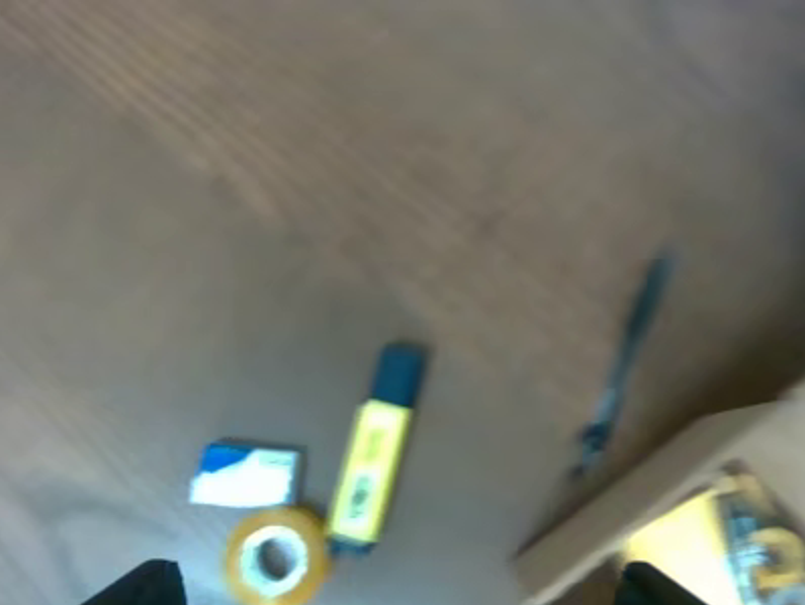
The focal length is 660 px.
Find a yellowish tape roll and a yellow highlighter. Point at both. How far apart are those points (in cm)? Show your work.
Yellowish tape roll: at (278, 557), depth ≈ 35.9 cm
Yellow highlighter: at (381, 423), depth ≈ 36.0 cm
Gap across the image ≈ 9.2 cm
Depth gap = 36.0 - 35.9 = 0.1 cm
Straight-line distance = √(gap across the image² + depth gap²) = √(9.2² + 0.1²) = 9.2 cm
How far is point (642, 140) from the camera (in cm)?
38.6
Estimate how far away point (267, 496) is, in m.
0.361
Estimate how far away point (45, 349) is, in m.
0.403
